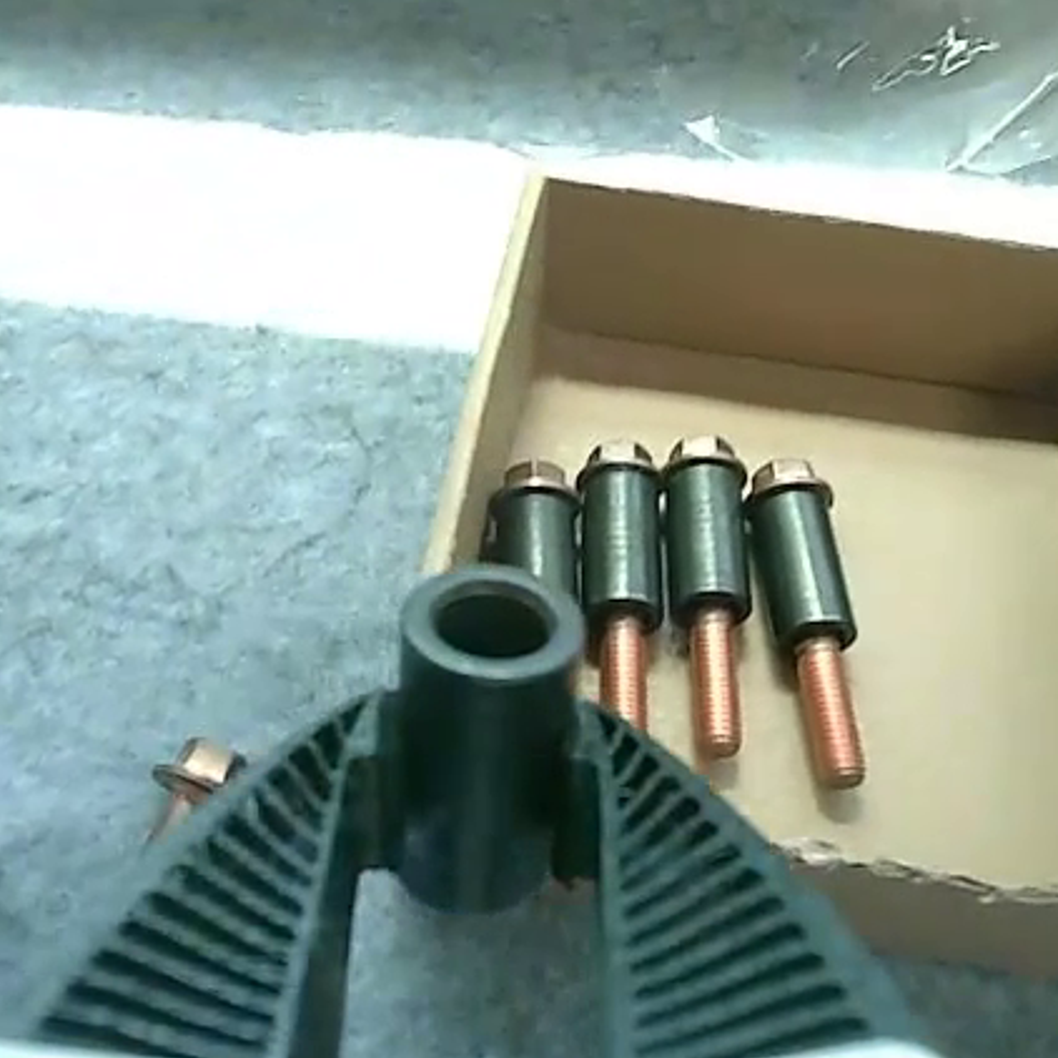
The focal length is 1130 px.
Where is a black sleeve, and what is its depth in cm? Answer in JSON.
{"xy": [487, 688], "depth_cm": 10.4}
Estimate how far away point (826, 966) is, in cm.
8.5
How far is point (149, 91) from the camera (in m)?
0.36
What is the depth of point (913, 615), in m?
0.26
